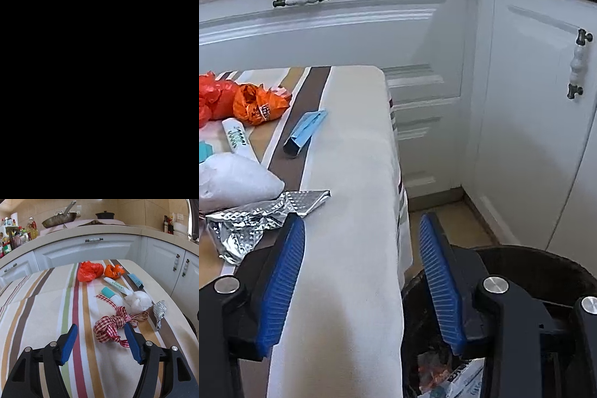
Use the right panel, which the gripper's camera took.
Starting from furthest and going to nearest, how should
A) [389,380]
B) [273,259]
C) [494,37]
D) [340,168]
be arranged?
[494,37], [340,168], [389,380], [273,259]

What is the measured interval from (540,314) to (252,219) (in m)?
0.16

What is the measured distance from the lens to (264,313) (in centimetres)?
7.5

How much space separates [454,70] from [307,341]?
0.78m

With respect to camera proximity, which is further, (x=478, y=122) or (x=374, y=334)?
(x=478, y=122)

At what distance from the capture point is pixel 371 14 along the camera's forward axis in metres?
0.64

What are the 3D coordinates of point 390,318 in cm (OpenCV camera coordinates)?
(-0.3, 5.9, 15.7)

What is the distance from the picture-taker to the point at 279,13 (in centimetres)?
57.6

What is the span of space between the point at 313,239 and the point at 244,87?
0.19 m

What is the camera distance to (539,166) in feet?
2.15

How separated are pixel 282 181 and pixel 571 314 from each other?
0.691ft

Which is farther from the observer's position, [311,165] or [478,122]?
[478,122]

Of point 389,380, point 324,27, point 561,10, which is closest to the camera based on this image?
point 389,380

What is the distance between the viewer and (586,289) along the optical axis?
0.36 meters

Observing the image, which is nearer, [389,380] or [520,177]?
[389,380]

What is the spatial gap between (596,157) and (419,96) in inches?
18.40

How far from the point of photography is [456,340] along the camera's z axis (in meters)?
0.08

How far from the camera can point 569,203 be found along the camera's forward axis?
0.58m

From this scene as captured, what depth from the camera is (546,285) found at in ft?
1.33

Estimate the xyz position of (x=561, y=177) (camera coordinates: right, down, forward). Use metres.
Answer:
(0.317, -0.029, 0.593)

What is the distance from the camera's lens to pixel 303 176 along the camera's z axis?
0.790 feet

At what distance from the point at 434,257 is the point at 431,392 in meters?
0.36

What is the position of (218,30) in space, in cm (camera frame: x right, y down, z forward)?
(-37.0, -33.9, 55.4)
